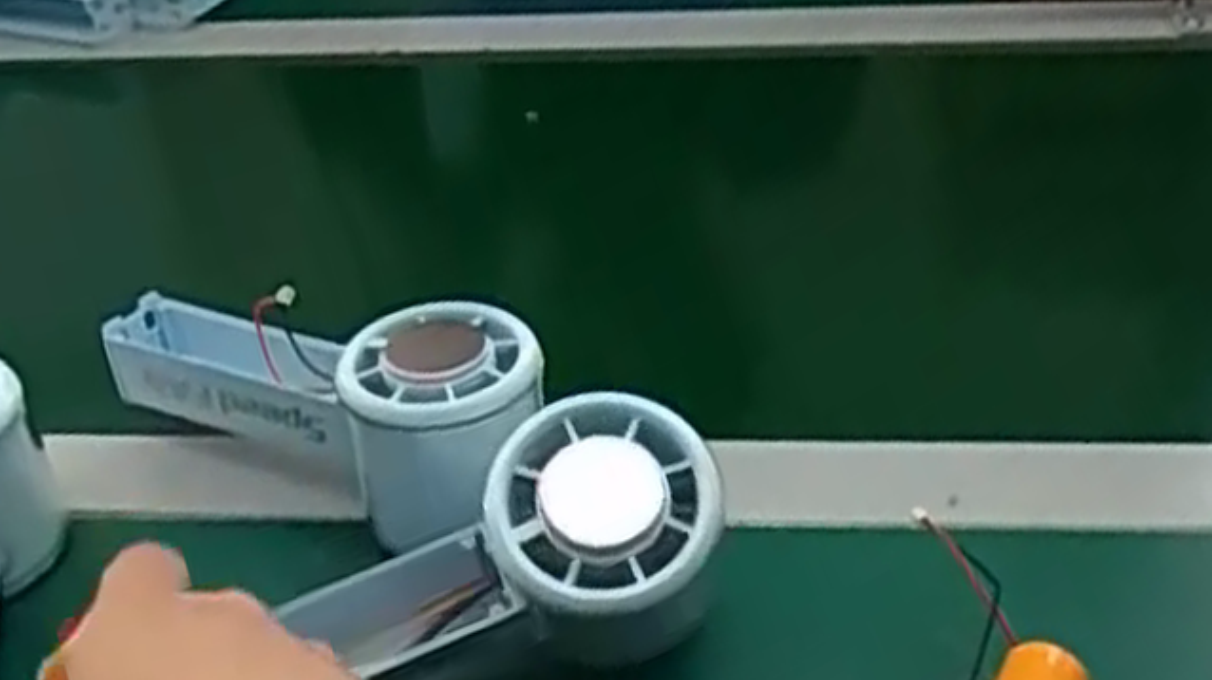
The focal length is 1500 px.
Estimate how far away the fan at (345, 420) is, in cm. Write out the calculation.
Opposite edges: (113, 384), (543, 392)
Real span: about 13.4 cm
Span in pixels = sqrt((543 - 113)^2 + (392 - 384)^2) = 430 px
Distance = focal length * real span / span in pixels = 1500 * 13.4 / 430 = 46.7 cm
